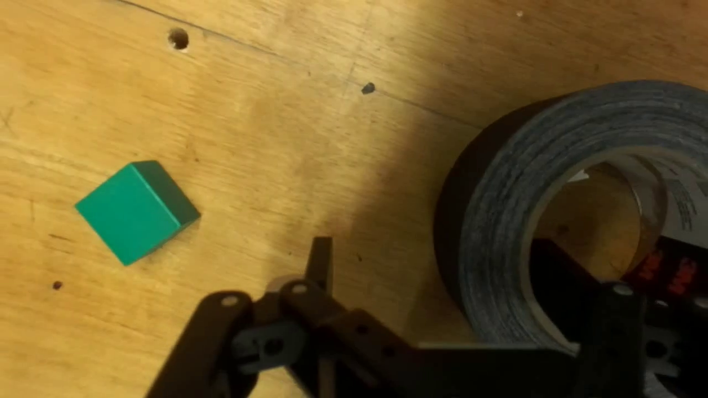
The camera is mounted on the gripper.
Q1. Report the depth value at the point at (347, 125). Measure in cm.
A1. Around 18.9 centimetres.

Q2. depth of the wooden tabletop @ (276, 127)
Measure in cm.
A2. Around 18.9 centimetres.

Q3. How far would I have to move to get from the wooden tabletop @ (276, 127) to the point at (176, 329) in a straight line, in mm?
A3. Around 113 millimetres.

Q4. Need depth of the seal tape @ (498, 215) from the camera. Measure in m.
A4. Around 0.150 metres.

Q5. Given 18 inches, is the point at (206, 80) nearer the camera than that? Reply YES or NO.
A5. YES.

